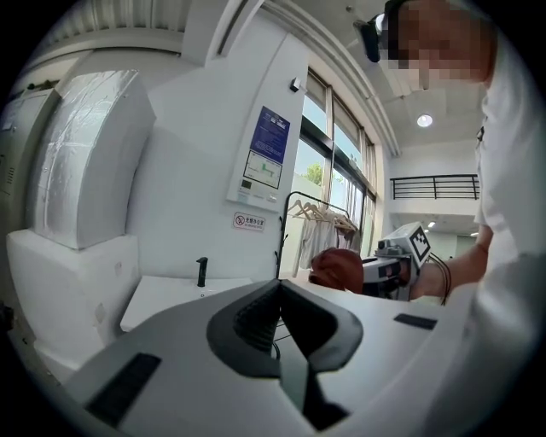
### Check the photo: how much farther is the point at <311, 166> than the point at <251, 195> in feet?
3.0 feet.

### As seen in the photo, which lies farther from the camera: the point at <314, 249> or the point at <379, 202>?
The point at <379, 202>.

### How much depth separates the point at <198, 144> from the point at <318, 107> in feet?
3.7 feet.

### Please give distance of the point at <318, 107> from the point at <198, 144>. (Unit: feet)
7.3 feet.

### Distance from camera to the point at <369, 195>: does it exceed 20 feet? Write 1 for yes and 0 for no.
0

